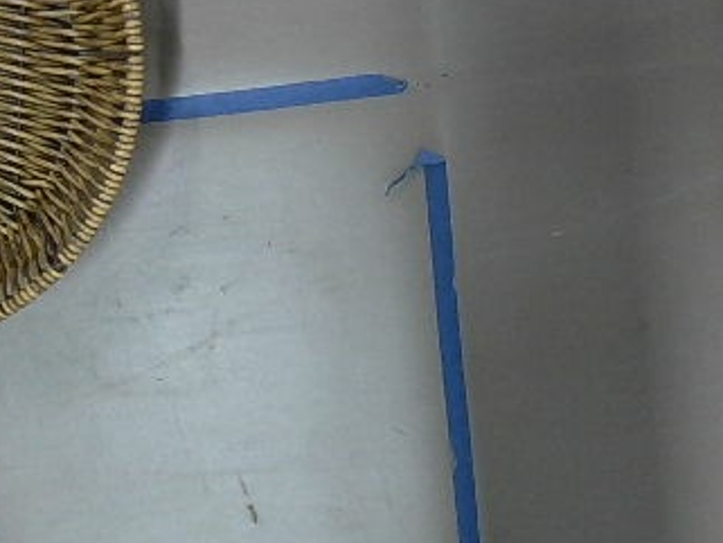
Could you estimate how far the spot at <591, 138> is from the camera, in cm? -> roughly 45.7 cm
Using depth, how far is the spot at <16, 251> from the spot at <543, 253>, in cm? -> roughly 22.9 cm
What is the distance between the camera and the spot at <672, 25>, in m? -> roughly 0.447 m
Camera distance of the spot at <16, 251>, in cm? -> roughly 45.0 cm
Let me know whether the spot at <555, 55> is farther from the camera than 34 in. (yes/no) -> no
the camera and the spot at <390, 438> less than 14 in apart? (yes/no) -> no
